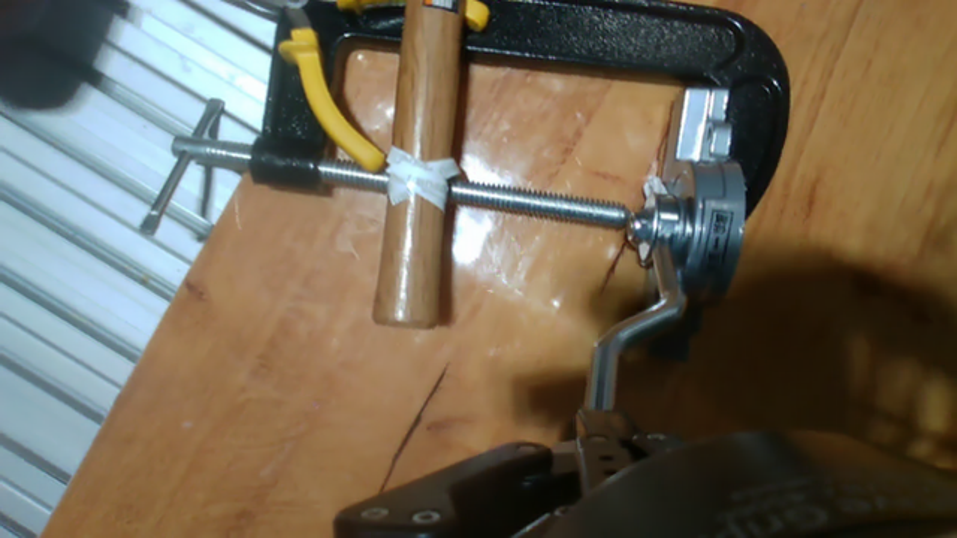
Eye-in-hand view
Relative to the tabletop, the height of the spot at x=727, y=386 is 0 centimetres.
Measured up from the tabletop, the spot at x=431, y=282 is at 5 centimetres.
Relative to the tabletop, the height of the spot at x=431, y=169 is 5 centimetres.
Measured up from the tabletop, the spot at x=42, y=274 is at 0 centimetres.
